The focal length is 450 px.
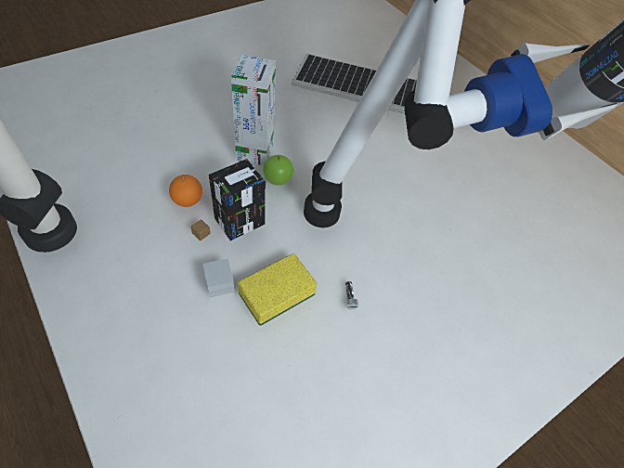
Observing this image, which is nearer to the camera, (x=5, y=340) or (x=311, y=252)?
(x=311, y=252)

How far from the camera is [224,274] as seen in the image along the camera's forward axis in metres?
0.747

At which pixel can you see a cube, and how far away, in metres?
[201,229], 0.818 metres

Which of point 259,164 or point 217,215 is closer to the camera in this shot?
point 217,215

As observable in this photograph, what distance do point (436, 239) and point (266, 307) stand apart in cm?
37.2

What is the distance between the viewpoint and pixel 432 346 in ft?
2.477

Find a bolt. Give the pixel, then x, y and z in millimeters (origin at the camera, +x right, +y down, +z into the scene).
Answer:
(350, 297), at (65, 109, 776)

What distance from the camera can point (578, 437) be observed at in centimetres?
153.6

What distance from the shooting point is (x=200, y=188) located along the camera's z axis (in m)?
0.853

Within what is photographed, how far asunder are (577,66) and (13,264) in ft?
6.205

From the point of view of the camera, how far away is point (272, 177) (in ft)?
2.928

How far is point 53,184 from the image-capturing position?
2.419 ft

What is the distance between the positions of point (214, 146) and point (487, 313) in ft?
2.105

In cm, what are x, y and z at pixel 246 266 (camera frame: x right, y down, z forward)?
(-11.9, 5.8, 81.1)

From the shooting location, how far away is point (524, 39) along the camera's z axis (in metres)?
1.100

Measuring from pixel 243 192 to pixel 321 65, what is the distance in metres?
0.561

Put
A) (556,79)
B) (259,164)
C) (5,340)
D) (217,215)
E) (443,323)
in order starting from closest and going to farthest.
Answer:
(556,79), (443,323), (217,215), (259,164), (5,340)

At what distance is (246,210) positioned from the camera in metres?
0.797

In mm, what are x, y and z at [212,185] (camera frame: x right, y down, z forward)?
(-174, -85, 775)
